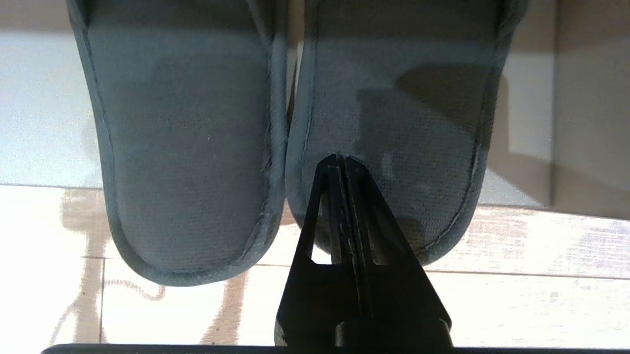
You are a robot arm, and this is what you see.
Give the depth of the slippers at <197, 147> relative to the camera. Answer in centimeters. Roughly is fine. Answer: 12 cm.
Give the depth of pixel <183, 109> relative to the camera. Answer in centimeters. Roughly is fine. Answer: 12 cm.
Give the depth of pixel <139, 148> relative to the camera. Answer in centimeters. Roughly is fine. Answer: 12 cm.
